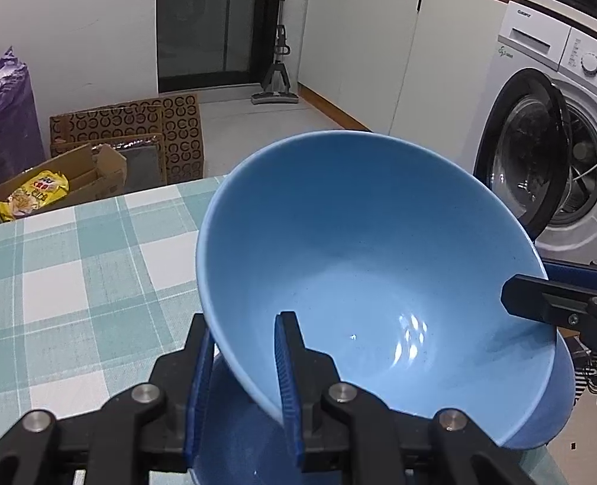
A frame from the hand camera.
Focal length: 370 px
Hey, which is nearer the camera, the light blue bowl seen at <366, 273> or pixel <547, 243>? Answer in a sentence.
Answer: Depth-wise, of the light blue bowl seen at <366, 273> and pixel <547, 243>, the nearer is the light blue bowl seen at <366, 273>.
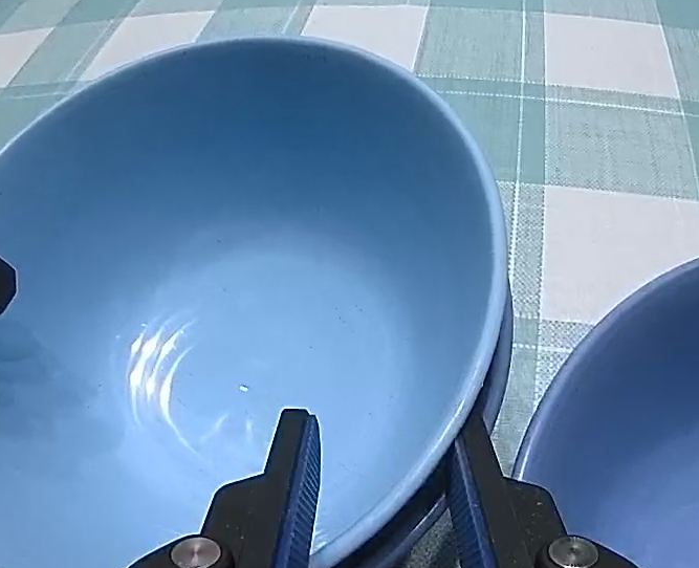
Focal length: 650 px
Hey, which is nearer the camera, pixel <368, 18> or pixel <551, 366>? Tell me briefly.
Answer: Depth-wise, of pixel <368, 18> and pixel <551, 366>, the nearer is pixel <551, 366>.
